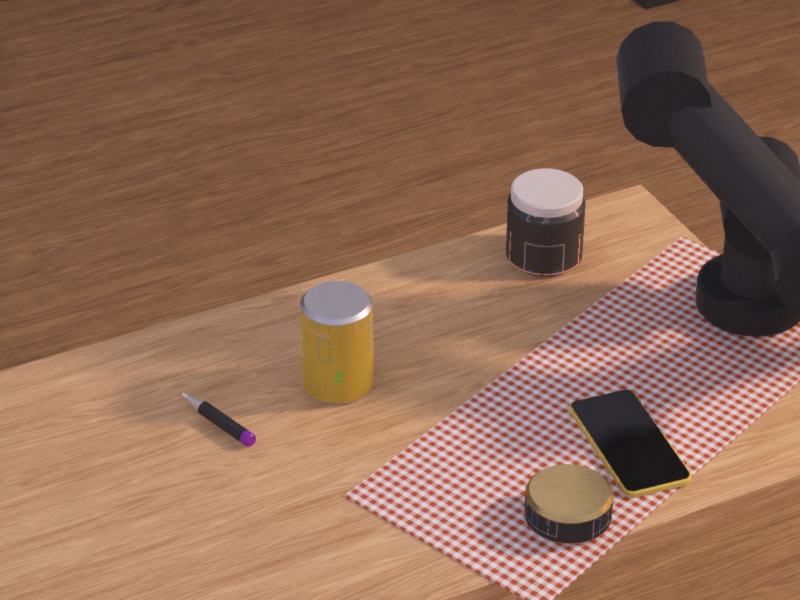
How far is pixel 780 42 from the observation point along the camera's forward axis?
4.756 metres

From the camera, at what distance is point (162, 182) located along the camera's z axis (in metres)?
4.335

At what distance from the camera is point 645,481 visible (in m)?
2.258

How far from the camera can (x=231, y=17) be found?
4839 mm

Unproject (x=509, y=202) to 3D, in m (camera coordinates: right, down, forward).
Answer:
(0.121, -0.108, 2.533)

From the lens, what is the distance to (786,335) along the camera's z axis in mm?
2462

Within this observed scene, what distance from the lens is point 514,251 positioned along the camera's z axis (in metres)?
2.545

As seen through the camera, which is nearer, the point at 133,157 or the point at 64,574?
the point at 64,574

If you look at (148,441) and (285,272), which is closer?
(148,441)

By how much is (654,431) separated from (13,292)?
1.978 m

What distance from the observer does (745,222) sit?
90.47 inches

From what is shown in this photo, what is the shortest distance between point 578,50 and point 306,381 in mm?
2477

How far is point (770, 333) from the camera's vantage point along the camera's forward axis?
2455 millimetres

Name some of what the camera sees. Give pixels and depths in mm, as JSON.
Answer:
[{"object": "jar", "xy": [545, 222], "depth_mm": 2502}, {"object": "marker", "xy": [222, 421], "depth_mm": 2328}]

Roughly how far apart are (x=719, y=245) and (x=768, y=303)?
1734 millimetres

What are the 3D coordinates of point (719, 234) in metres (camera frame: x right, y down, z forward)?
(0.585, -0.120, 4.198)

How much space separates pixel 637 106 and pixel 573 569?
473 mm

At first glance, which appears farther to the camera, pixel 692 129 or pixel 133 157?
pixel 133 157
